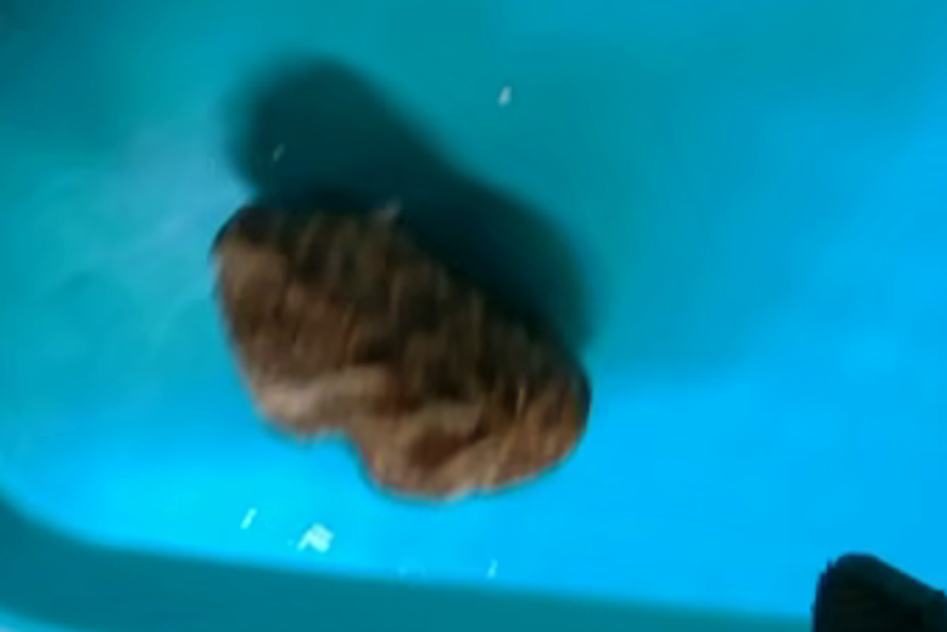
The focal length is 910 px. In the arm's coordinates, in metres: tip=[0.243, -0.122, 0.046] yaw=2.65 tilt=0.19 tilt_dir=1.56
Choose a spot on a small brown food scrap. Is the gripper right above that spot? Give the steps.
Small brown food scrap: pixel (389, 362)
Going straight down, the gripper lands at: (366, 437)
Offset right in the picture: about 0.003 m
Offset up in the picture: about 0.009 m
Picture right, in the arm's axes = (cos(yaw), sin(yaw)) = (cos(2.65), sin(2.65)) = (-0.882, 0.472)
Picture up, in the arm's axes = (-sin(yaw), cos(yaw)) = (-0.472, -0.882)
Move = offset right * picture right + offset up * picture up = 0.003 * (-0.882, 0.472) + 0.009 * (-0.472, -0.882) = (-0.007, -0.007) m
Target = tip + move = (0.243, -0.122) + (-0.007, -0.007) = (0.236, -0.129) m
Length of the move = sqrt((-0.007)^2 + (-0.007)^2) = 0.010 m
Lined up (within 0.02 m)? 0.010 < 0.02, so yes
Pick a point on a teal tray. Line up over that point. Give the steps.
Teal tray: pixel (791, 37)
Going straight down, the gripper lands at: (366, 437)
Offset right in the picture: about 0.058 m
Offset up in the picture: about 0.038 m
Picture right, in the arm's axes = (cos(yaw), sin(yaw)) = (cos(2.65), sin(2.65)) = (-0.882, 0.472)
Picture up, in the arm's axes = (-sin(yaw), cos(yaw)) = (-0.472, -0.882)
Move = offset right * picture right + offset up * picture up = 0.058 * (-0.882, 0.472) + 0.038 * (-0.472, -0.882) = (-0.069, -0.006) m
Target = tip + move = (0.243, -0.122) + (-0.069, -0.006) = (0.174, -0.128) m
Length of the move = sqrt((-0.069)^2 + (-0.006)^2) = 0.069 m
Lined up already (within 0.02 m)? 0.069 >= 0.02, so no
